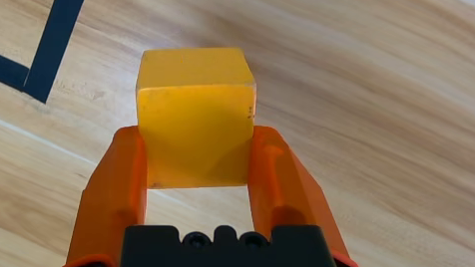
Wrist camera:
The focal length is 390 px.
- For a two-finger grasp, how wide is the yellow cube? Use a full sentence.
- For the yellow cube, the width is 0.039 m.
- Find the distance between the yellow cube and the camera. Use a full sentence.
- The distance between the camera and the yellow cube comes out to 0.129 m.
